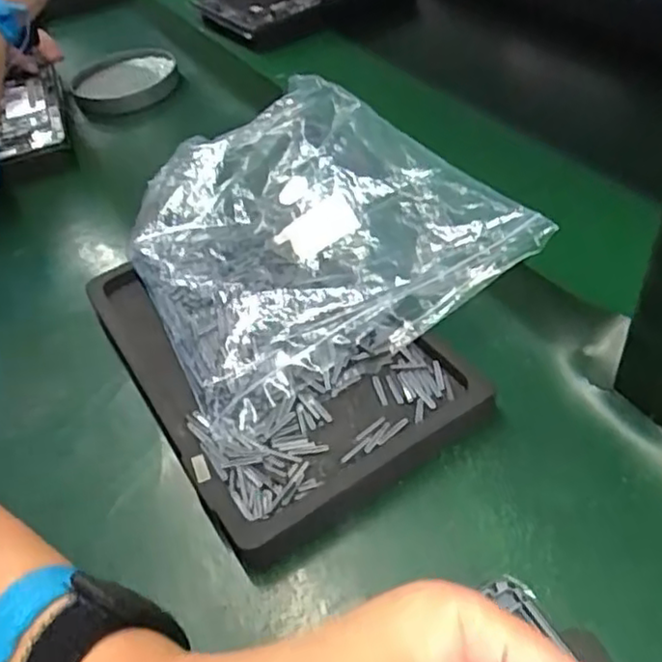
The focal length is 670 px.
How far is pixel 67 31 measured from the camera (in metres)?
0.97

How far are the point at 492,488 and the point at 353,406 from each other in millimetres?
85

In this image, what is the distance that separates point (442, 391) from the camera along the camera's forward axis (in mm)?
365

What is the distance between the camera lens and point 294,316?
0.40 m

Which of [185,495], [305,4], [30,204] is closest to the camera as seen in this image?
[185,495]

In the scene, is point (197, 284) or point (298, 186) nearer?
point (197, 284)

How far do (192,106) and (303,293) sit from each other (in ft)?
1.31

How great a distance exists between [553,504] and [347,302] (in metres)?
0.16

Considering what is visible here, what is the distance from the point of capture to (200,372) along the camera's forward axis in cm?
39.2

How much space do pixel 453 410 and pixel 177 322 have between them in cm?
17.7

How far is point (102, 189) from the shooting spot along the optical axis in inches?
24.63

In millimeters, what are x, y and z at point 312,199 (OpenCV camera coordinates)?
(-14, -95, 483)

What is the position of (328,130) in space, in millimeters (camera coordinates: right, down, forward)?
(-2, -156, 519)

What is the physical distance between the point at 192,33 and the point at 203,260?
1.611ft

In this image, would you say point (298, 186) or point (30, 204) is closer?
point (298, 186)

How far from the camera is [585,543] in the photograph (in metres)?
0.31

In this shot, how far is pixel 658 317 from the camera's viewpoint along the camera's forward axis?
30.9cm

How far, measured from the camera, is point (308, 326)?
38.7cm

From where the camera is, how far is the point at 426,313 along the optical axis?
39.0 centimetres

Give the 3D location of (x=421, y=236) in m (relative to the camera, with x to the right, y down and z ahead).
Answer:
(0.057, -0.060, 0.425)

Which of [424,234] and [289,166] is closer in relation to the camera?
[424,234]

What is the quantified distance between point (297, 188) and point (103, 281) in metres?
0.15

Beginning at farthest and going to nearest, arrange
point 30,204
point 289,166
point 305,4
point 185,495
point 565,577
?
1. point 305,4
2. point 30,204
3. point 289,166
4. point 185,495
5. point 565,577
